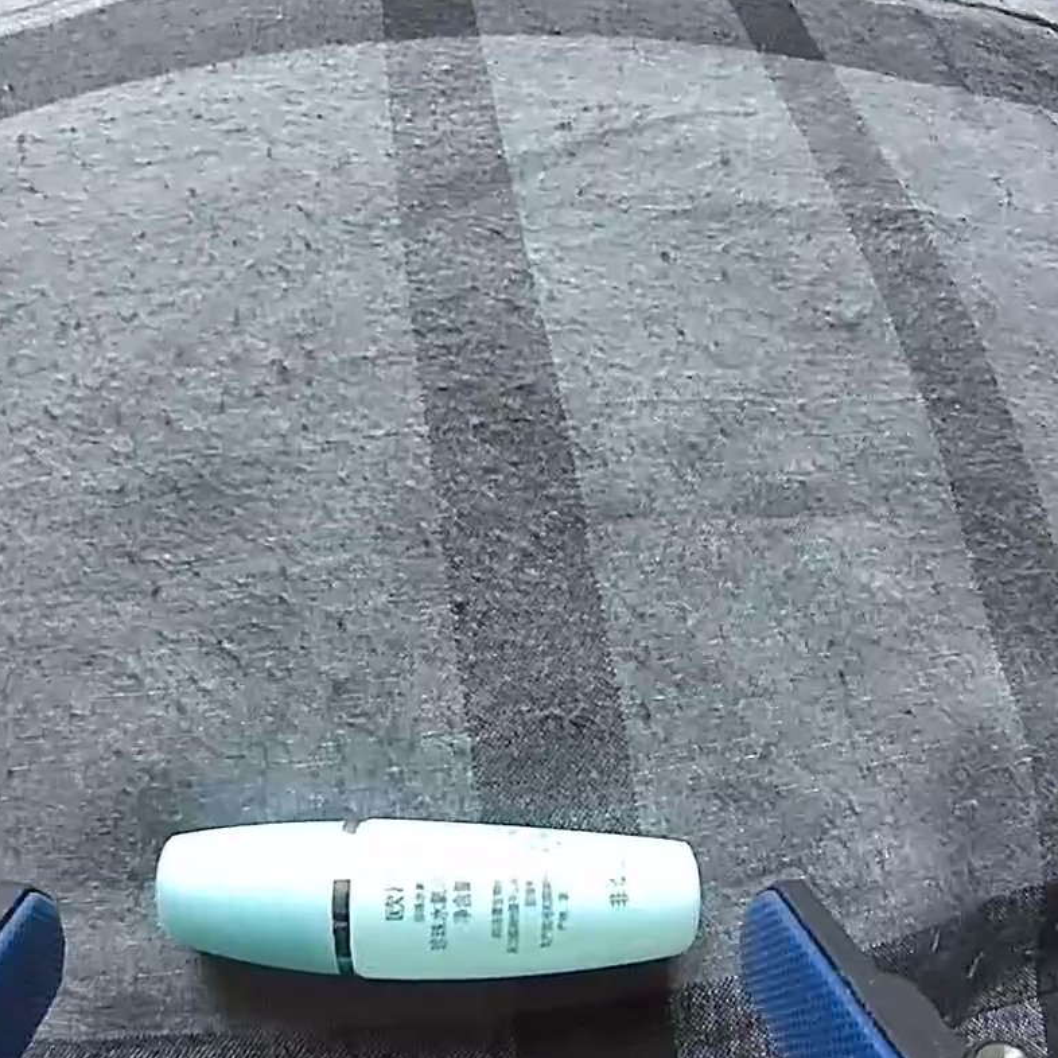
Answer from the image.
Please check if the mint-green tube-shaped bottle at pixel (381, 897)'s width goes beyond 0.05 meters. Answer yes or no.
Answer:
no
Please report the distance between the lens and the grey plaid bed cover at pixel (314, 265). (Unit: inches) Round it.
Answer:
7 inches
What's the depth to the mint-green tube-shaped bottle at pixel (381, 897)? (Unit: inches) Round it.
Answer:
5 inches
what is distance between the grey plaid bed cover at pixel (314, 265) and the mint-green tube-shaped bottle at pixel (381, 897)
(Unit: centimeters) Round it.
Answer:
14 centimeters
